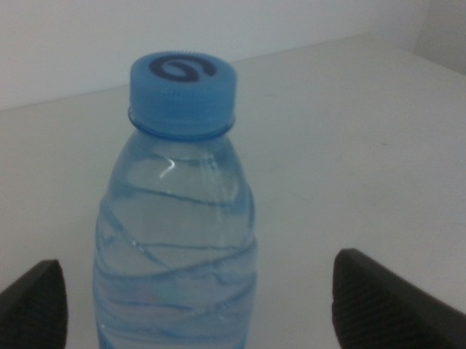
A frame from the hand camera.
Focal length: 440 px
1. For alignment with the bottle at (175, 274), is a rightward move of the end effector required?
no
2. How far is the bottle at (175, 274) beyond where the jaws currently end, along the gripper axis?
141mm
